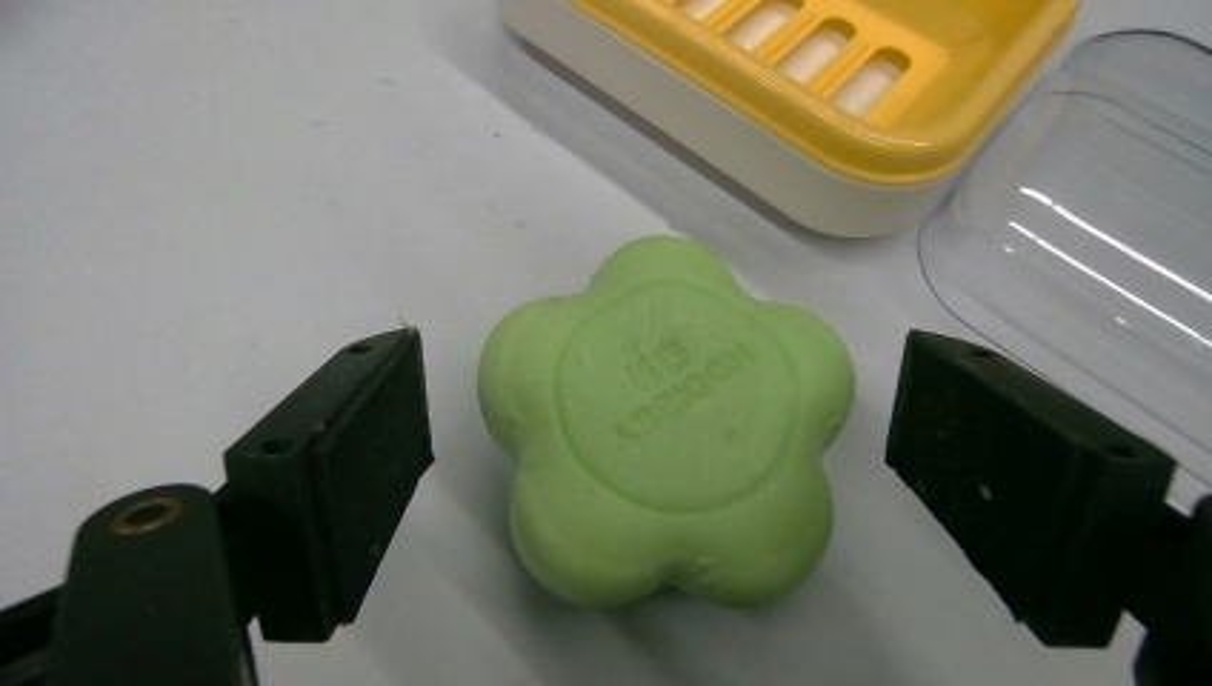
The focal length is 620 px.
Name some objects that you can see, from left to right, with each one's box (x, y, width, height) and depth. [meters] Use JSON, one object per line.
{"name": "green flower-shaped soap", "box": [480, 237, 375, 369], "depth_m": 0.095}
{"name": "yellow soap dish", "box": [503, 0, 575, 234], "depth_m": 0.122}
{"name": "clear plastic lid", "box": [920, 31, 292, 472], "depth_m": 0.155}

